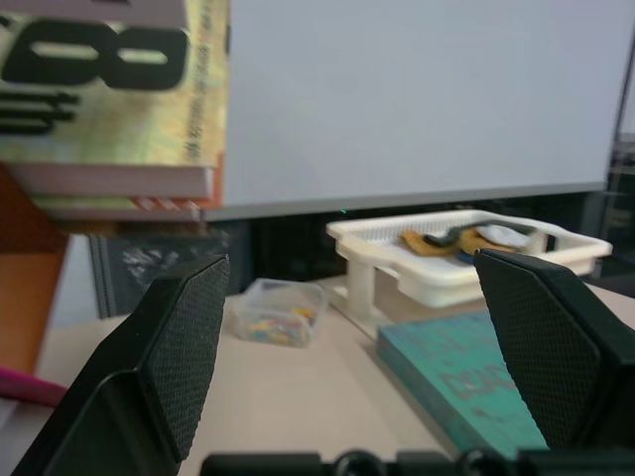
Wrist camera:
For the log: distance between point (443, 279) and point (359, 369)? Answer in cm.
Roughly 13.2 cm in a straight line.
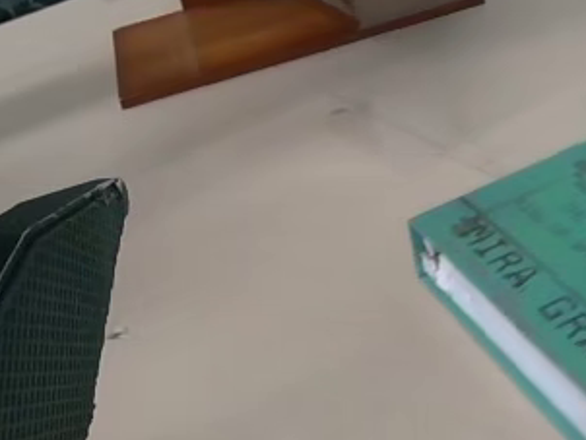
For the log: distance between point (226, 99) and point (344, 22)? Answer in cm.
Roughly 11.8 cm in a straight line.
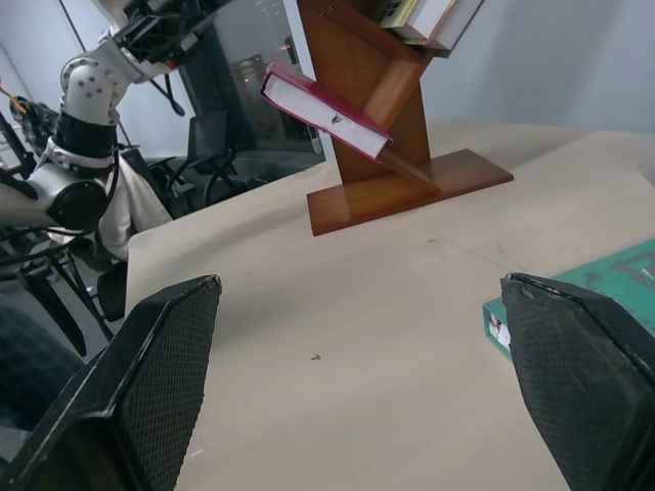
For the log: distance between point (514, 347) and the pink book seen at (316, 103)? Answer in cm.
Roughly 41.8 cm in a straight line.
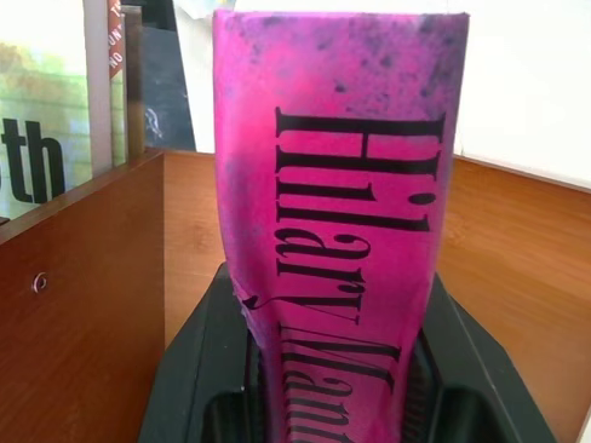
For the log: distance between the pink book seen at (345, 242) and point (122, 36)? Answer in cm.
Roughly 19.6 cm in a straight line.
